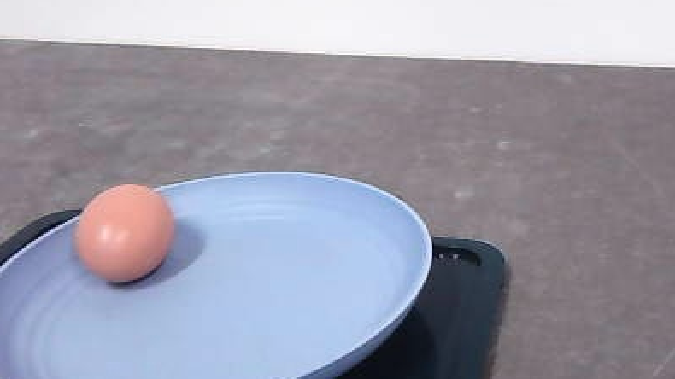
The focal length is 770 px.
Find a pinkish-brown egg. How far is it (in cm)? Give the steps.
Position in the image: (129, 226)
Opposite edges: (102, 277), (146, 189)
Apparent size = √((146 - 102)² + (277 - 189)²) = 98 px
Physical size ≈ 4.8 cm
Distance from the camera = focal length × physical size / apparent size = 770 × 4.8 / 98 = 37.7 cm
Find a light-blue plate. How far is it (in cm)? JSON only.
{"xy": [291, 270], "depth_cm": 38.9}
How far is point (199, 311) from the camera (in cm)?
36.1
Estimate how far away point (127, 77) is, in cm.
68.8
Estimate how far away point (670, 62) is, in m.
0.70
